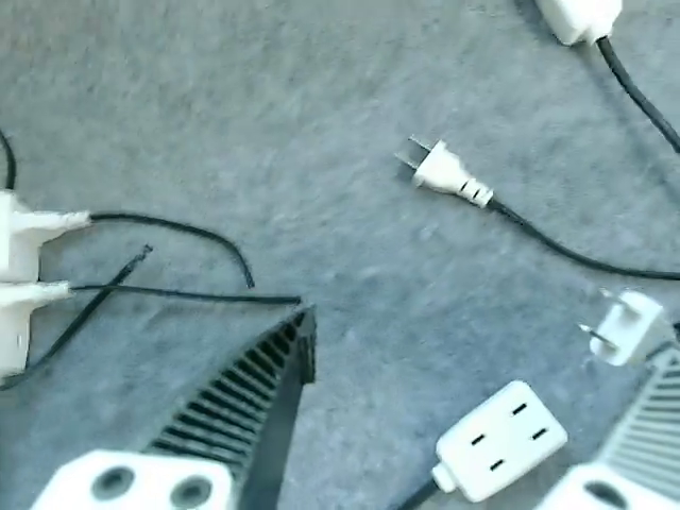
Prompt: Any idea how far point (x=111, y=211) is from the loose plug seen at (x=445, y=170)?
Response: 0.217 metres.

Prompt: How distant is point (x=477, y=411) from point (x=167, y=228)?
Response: 0.212 metres.

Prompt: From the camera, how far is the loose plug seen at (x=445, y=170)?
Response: 0.281 metres.

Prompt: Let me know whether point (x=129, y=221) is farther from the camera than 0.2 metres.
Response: Yes.

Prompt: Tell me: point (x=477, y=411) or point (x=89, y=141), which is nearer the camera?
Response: Point (x=477, y=411).

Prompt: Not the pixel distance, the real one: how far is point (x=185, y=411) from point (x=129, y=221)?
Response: 0.251 metres.

